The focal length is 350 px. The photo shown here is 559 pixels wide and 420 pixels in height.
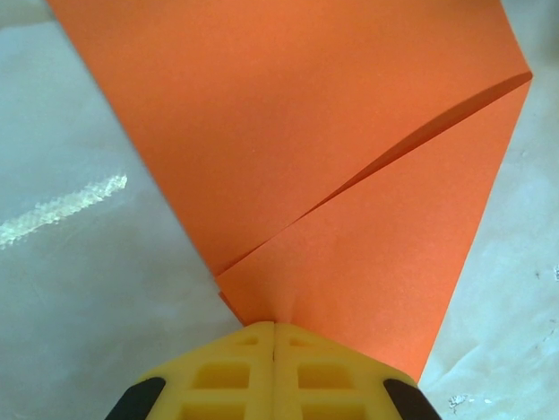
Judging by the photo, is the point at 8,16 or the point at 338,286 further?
the point at 338,286

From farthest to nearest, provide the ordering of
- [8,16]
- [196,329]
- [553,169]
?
1. [553,169]
2. [196,329]
3. [8,16]

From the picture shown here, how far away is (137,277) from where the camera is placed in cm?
8.2

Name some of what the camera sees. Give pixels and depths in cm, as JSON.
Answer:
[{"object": "thin bright orange paper sheet", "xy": [331, 155], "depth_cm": 9.0}]

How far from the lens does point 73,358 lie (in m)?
0.081

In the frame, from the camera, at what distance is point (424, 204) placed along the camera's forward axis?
0.099 metres

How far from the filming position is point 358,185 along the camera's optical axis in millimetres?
93

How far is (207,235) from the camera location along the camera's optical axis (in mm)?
84

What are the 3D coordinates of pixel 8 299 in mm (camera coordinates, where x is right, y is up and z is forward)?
(-59, -19, 75)

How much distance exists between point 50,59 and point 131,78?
0.050ft

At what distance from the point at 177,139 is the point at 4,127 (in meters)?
0.034

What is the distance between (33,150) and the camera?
2.79 inches

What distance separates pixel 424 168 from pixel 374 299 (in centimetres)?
3.9

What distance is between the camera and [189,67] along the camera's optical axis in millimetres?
77

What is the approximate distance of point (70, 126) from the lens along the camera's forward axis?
0.072 m

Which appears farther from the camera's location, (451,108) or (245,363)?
(451,108)

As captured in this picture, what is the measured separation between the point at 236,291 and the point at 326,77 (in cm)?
5.7

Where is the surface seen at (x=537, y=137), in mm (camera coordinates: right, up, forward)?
(77, 21, 105)
